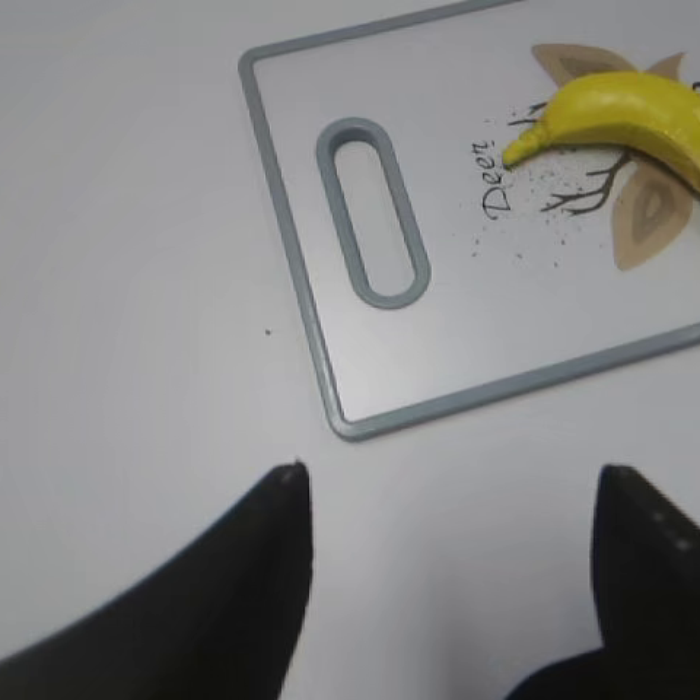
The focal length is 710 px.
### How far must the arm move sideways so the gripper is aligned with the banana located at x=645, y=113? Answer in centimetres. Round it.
10 centimetres to the right or so.

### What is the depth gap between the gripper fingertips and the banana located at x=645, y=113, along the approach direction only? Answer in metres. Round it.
0.27 metres in the pointing direction.

